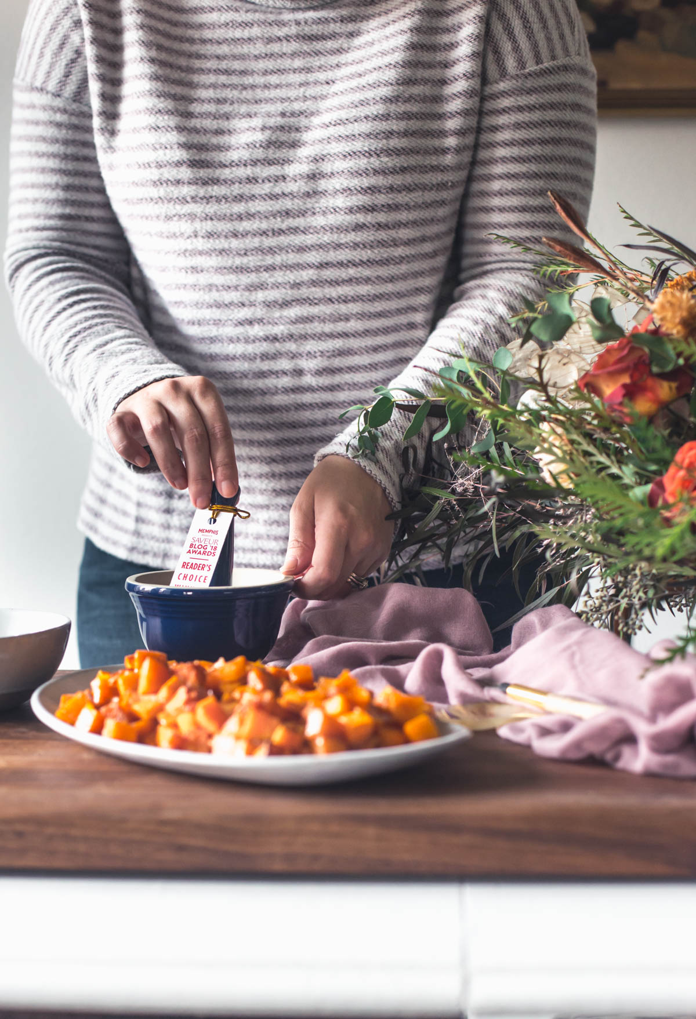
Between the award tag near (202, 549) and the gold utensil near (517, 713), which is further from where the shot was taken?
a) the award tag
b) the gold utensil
a
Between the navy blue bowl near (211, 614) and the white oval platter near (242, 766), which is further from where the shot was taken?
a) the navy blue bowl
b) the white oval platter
a
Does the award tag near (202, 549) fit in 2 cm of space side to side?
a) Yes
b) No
b
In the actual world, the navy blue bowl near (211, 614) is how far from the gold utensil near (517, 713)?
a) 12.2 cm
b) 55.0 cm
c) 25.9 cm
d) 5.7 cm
c
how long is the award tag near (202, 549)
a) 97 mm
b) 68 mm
b
